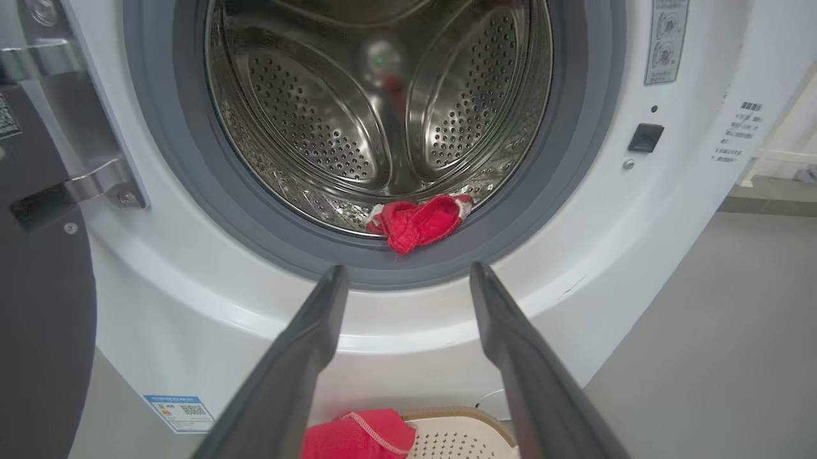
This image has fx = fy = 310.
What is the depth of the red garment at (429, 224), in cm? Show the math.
Physical span ≈ 10.5 cm
Endpoints: (372, 233), (463, 219)
Span in the image = √((463 - 372)² + (233 - 219)²) = 92 px
Distance from the camera = focal length × physical span / span in the image = 310 × 10.5 / 92 = 35.4 cm
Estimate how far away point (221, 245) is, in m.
0.268
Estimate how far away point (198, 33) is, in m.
0.207
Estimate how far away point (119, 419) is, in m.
0.458
